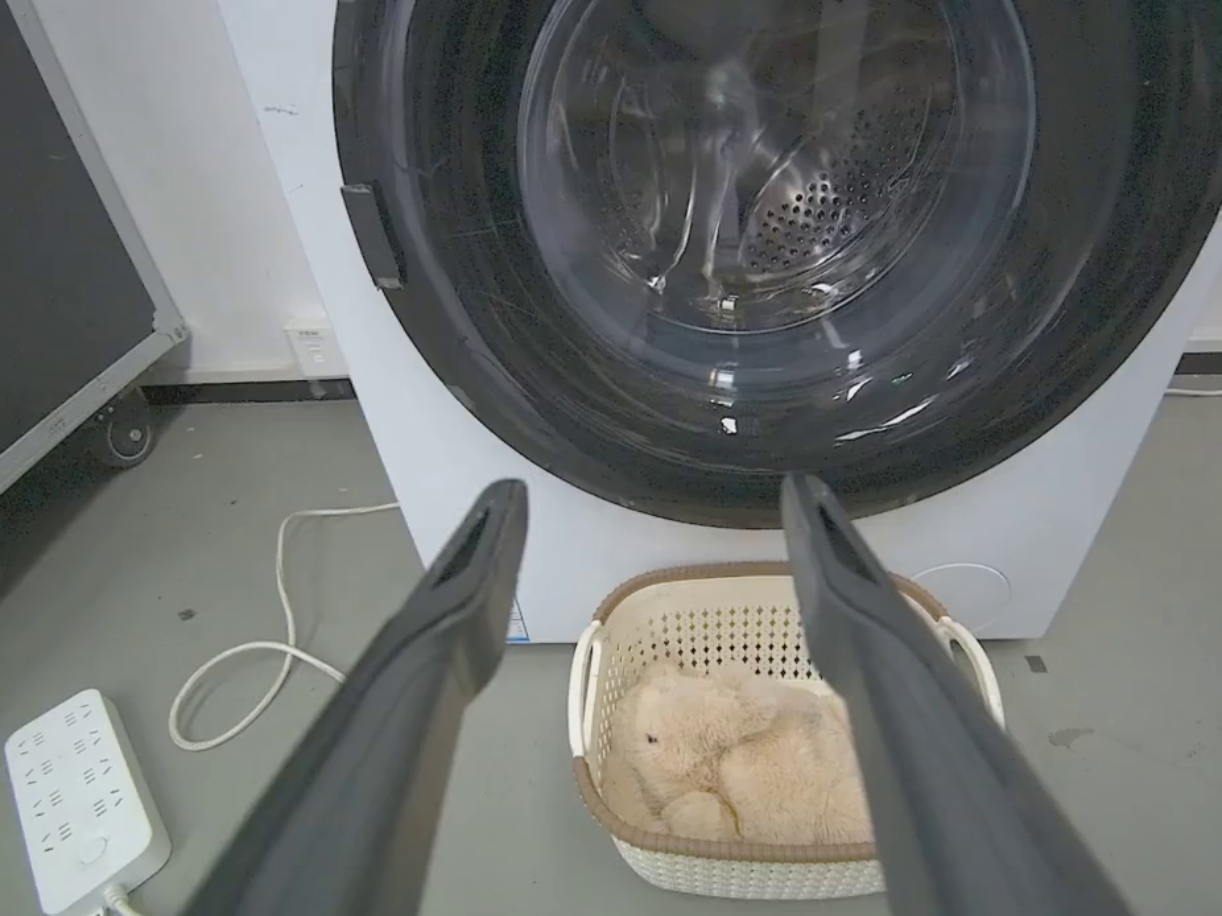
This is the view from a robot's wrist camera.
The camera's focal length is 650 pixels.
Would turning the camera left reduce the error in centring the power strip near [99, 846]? yes
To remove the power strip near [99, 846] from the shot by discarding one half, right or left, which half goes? left
